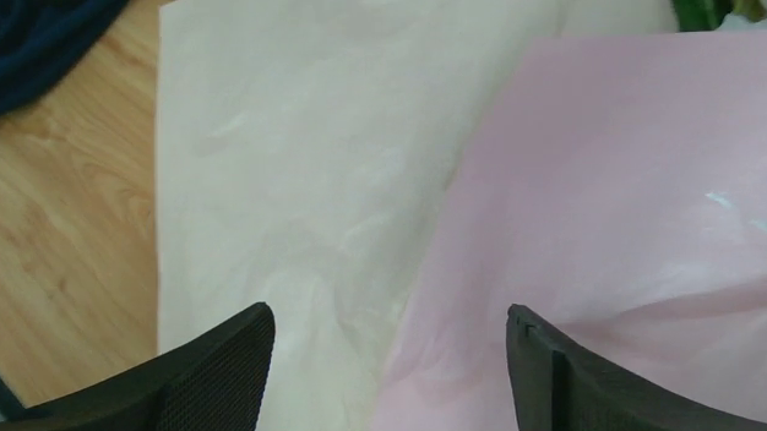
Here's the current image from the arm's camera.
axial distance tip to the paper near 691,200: 50 mm
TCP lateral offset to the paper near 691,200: right 104 mm
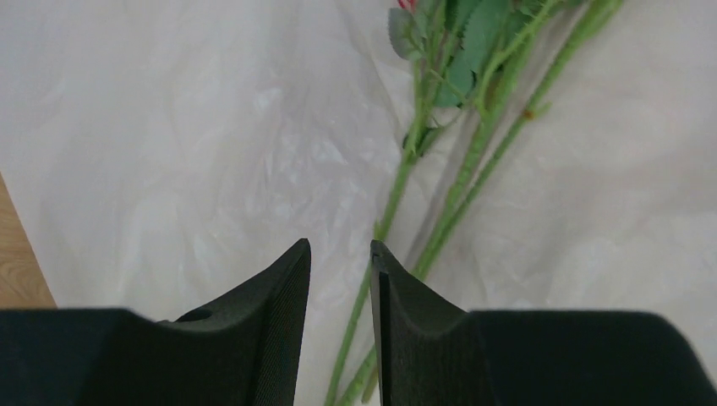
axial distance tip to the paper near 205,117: 109 mm
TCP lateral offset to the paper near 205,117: left 91 mm
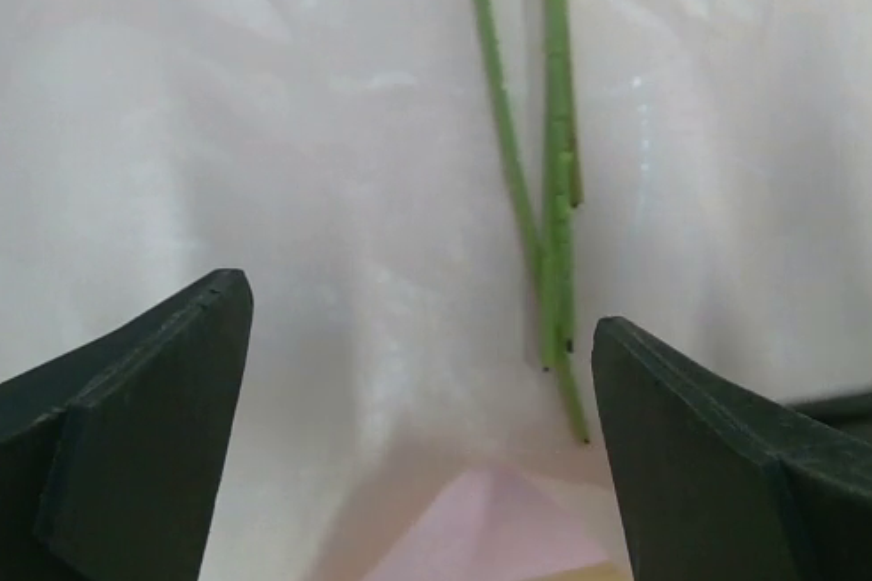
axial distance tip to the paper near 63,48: 120 mm
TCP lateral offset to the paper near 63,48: left 115 mm
